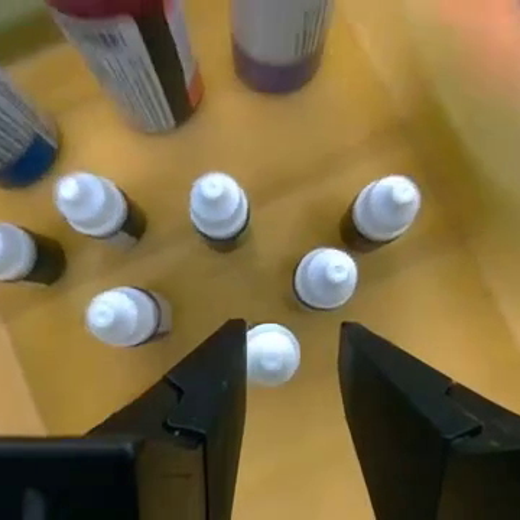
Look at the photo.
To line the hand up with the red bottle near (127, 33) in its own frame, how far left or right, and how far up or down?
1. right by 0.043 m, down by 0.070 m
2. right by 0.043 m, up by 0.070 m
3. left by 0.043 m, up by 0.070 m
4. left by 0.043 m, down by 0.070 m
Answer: 3. left by 0.043 m, up by 0.070 m
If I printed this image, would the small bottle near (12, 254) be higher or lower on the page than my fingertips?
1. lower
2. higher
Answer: 2. higher
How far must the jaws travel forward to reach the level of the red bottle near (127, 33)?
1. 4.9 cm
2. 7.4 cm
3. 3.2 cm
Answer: 3. 3.2 cm
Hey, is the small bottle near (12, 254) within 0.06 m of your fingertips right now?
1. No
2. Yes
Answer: 1. No
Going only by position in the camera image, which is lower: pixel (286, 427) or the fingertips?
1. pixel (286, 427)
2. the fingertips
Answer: 1. pixel (286, 427)
